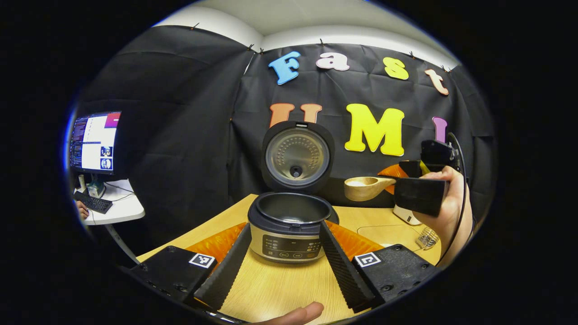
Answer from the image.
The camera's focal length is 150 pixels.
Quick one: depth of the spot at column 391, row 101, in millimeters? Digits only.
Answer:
563
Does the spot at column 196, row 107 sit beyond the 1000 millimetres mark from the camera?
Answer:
nope
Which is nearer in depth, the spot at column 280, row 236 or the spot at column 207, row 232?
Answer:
spot at column 280, row 236
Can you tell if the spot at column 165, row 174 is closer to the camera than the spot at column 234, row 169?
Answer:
yep
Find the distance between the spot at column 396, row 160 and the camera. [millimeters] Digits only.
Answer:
590
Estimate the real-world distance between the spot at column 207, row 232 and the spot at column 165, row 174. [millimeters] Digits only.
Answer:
508
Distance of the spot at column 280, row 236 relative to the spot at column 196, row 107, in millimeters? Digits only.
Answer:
862
